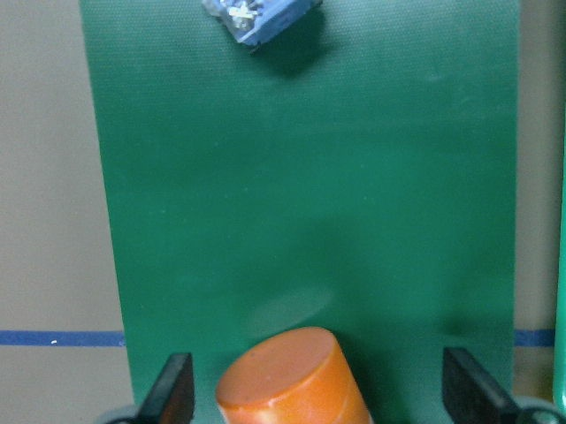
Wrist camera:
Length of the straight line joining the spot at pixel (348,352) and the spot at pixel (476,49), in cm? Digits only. 11.7
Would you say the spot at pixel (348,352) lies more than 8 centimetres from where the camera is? yes
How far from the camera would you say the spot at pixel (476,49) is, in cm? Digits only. 13.5
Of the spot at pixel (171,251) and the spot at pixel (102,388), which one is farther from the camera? spot at pixel (102,388)
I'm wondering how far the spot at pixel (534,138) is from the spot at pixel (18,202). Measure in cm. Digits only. 27.7
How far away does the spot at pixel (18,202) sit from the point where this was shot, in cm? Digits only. 23.6
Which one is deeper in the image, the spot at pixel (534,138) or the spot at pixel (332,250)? spot at pixel (534,138)
